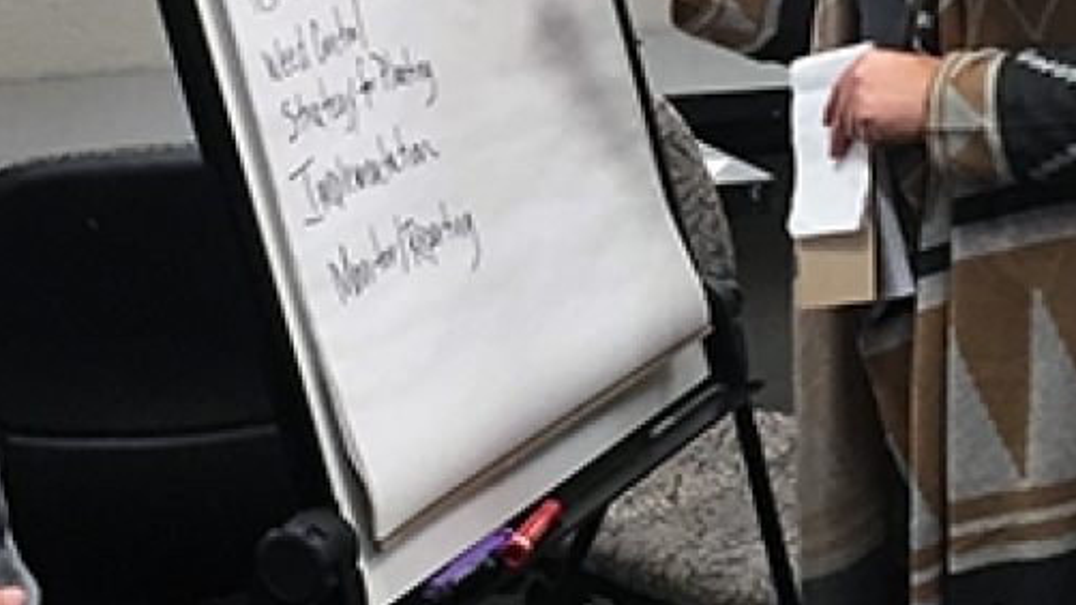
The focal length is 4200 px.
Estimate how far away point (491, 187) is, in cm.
293.5
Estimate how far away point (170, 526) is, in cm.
396.1
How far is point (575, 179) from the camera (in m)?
3.05
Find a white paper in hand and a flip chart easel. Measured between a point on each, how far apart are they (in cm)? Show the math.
White paper in hand: pixel (817, 153), depth: about 294.4 cm
Flip chart easel: pixel (393, 99), depth: about 282.9 cm
Difference across the image: about 28.8 cm
Depth difference = 294.4 - 282.9 = 11.5 cm
Distance = sqrt(difference across the image^2 + depth difference^2) = sqrt(28.8^2 + 11.5^2) = 31.0 cm
